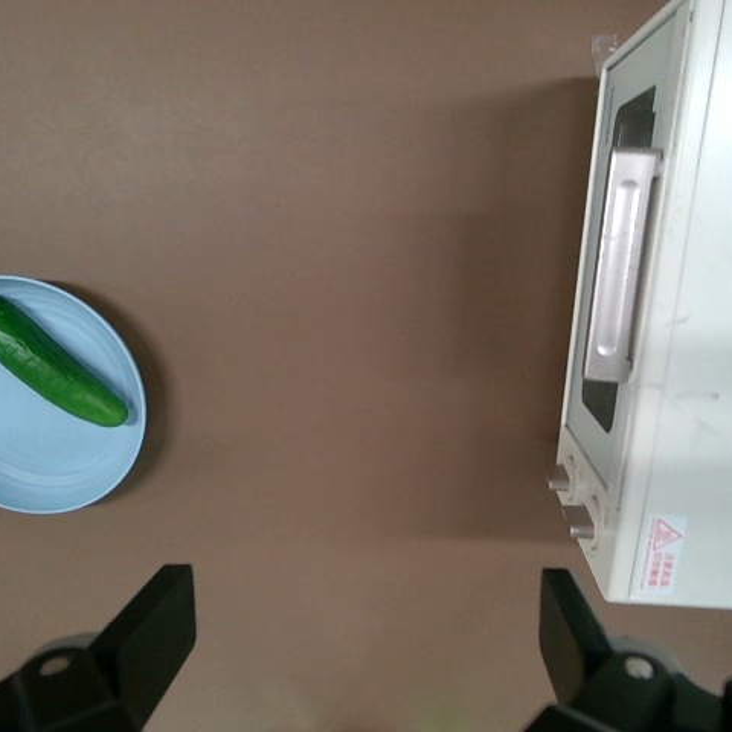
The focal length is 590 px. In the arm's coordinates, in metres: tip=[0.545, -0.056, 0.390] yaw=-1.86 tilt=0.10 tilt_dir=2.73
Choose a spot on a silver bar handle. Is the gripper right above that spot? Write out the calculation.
Silver bar handle: at (633, 166)
Where the gripper would land: (411, 328)
Offset right in the image: about 0.128 m
Offset up in the image: about 0.120 m
Image right, in the arm's axes = (cos(yaw), sin(yaw)) = (cos(-1.86), sin(-1.86)) = (-0.285, -0.958)
Image up, in the arm's axes = (-sin(yaw), cos(yaw)) = (0.958, -0.285)
Move = offset right * image right + offset up * image up = 0.128 * (-0.285, -0.958) + 0.120 * (0.958, -0.285) = (0.078, -0.157) m
New position = tip + move = (0.545, -0.056) + (0.078, -0.157) = (0.623, -0.213) m
Distance to move = sqrt(0.078^2 + (-0.157)^2) = 0.175 m
Lined up (within 0.02 m)? 0.175 >= 0.02, so no
